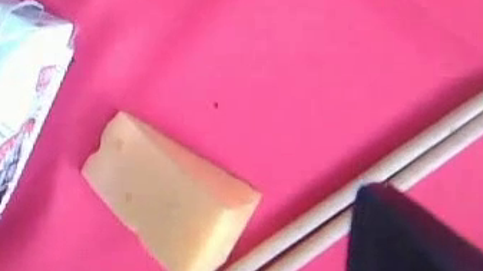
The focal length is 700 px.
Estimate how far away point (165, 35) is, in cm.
29.0
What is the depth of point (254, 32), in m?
0.286
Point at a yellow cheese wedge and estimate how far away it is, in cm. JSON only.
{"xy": [184, 207], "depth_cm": 25.8}
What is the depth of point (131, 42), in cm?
29.1
